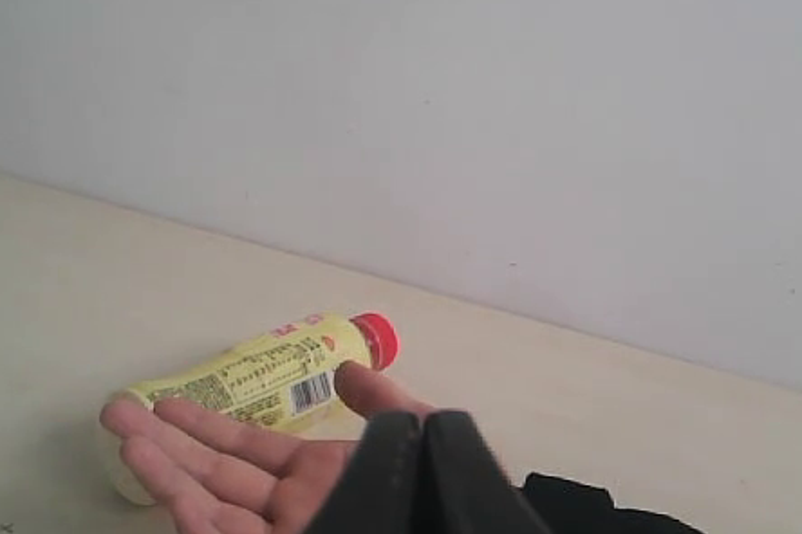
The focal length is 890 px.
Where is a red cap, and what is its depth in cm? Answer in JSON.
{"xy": [380, 336], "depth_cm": 59.9}
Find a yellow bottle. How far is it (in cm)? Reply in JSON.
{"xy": [271, 381], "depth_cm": 52.0}
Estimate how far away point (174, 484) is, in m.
0.337
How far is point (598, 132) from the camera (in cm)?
67.0
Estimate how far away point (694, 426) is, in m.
0.633
